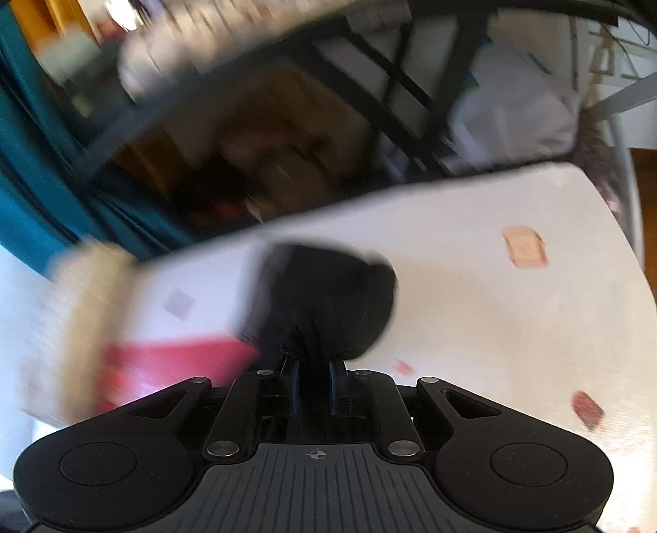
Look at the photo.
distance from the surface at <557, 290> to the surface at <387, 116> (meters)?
It comes to 0.331 m.
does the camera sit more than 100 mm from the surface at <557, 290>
yes
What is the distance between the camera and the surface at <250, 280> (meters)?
I'd say 0.380 m.
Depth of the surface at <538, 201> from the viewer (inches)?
I'd estimate 10.8 in.
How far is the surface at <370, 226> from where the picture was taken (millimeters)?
Roughly 355 mm from the viewpoint.
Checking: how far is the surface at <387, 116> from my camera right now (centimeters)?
Estimated at 39.6 cm.
